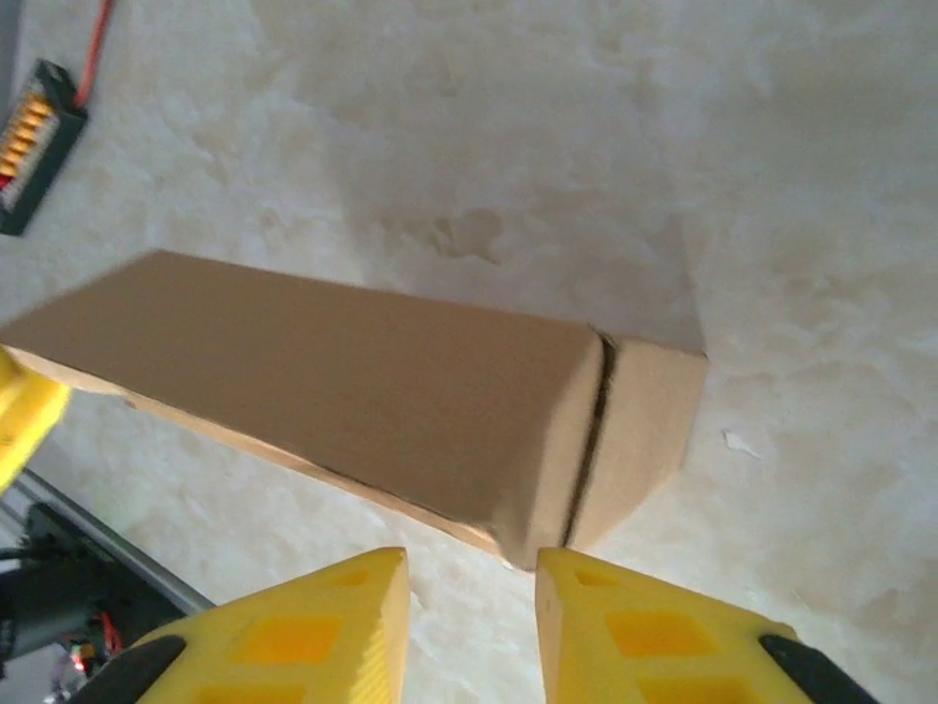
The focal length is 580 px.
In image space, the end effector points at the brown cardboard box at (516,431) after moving up.
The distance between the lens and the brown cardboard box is 11 cm.
